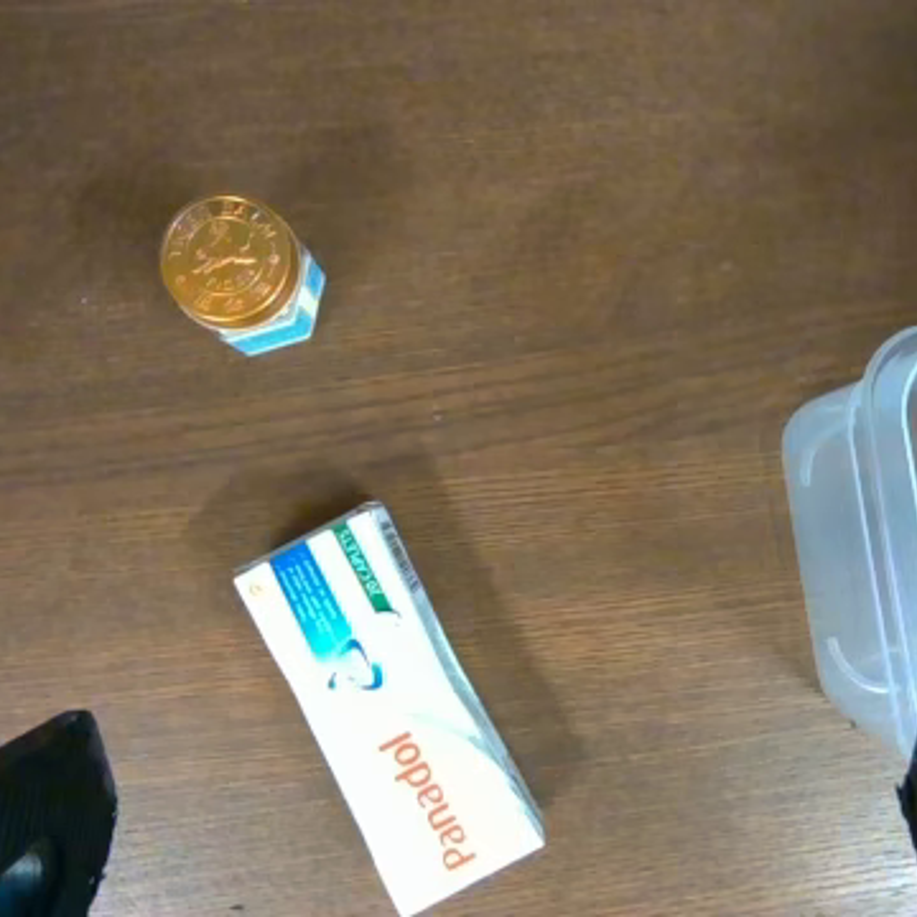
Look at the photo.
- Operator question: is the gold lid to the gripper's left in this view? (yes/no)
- Yes
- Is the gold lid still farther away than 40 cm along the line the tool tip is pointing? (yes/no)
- No
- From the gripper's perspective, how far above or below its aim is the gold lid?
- Up 2.0 cm
